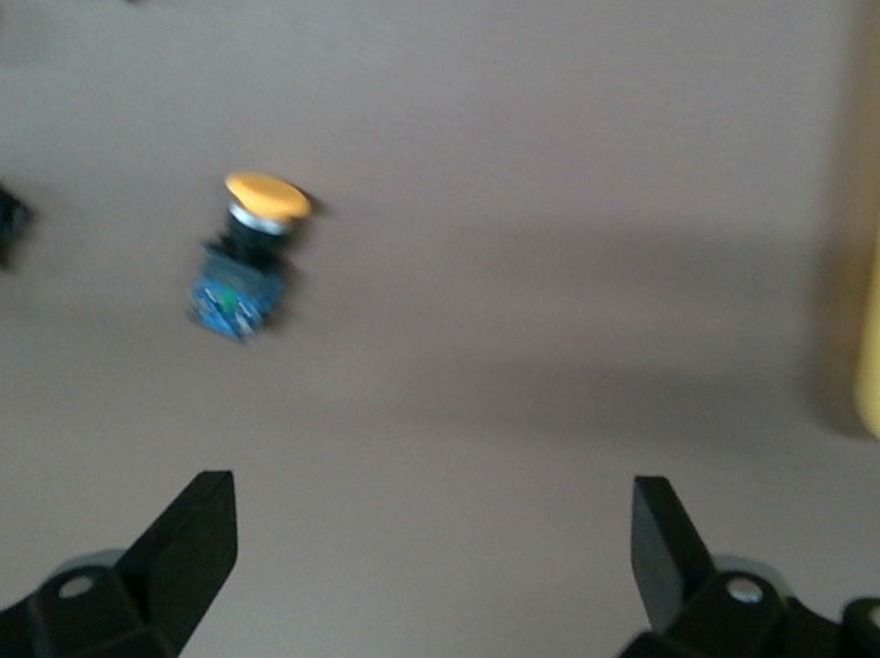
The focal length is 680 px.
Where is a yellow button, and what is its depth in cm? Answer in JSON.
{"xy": [274, 199], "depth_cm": 32.9}
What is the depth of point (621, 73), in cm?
33.1
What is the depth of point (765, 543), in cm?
37.9
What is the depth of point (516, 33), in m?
0.329
